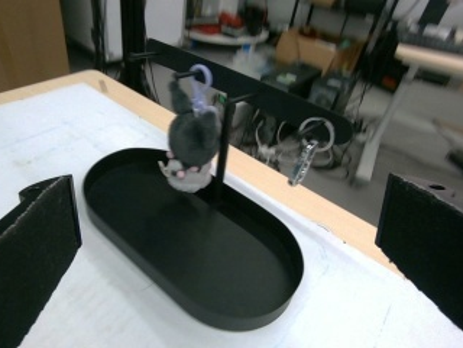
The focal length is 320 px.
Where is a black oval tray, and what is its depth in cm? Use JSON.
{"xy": [216, 250], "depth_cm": 37.1}
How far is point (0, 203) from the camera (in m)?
0.40
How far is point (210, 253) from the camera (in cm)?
36.8
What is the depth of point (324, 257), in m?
0.38
